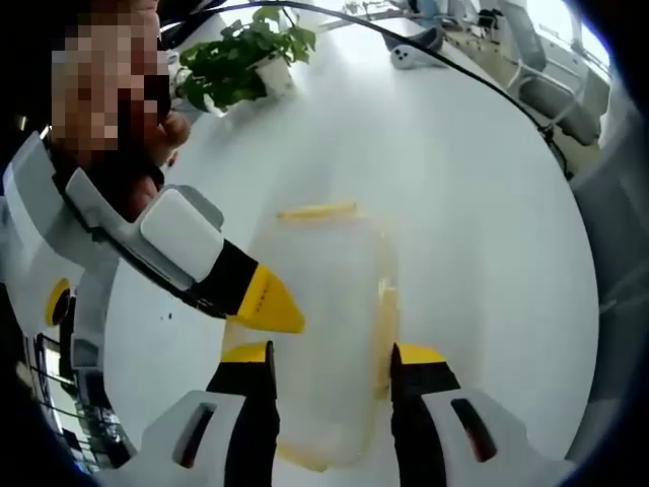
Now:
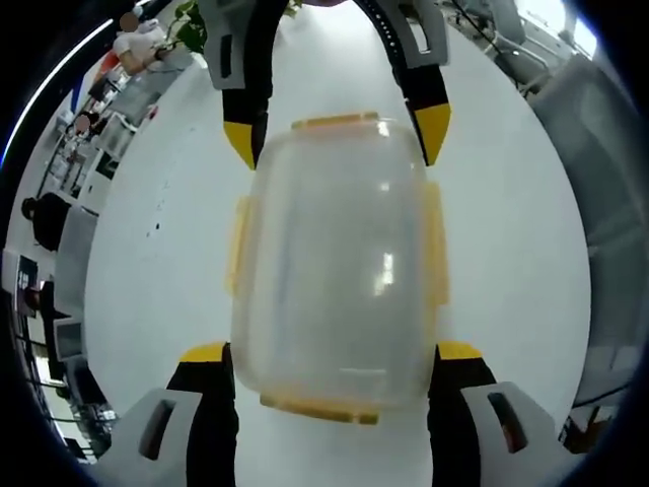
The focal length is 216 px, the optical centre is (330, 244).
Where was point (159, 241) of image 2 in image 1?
[172, 331]
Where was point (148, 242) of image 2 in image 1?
[163, 325]
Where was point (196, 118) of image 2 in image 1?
[204, 191]
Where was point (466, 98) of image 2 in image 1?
[499, 200]
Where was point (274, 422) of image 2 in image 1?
out of view
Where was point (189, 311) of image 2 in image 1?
hidden
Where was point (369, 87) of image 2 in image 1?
[381, 189]
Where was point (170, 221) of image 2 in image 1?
[181, 316]
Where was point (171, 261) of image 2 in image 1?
[184, 356]
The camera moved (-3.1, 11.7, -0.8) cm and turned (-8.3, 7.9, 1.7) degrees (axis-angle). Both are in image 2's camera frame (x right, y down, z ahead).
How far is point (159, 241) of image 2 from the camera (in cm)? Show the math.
In image 1: (172, 331)
Lens distortion: too large to triangulate
Estimated depth ≈ 25.3 cm
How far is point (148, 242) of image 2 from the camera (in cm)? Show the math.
In image 1: (163, 325)
Lens distortion: too large to triangulate
Estimated depth ≈ 26.3 cm
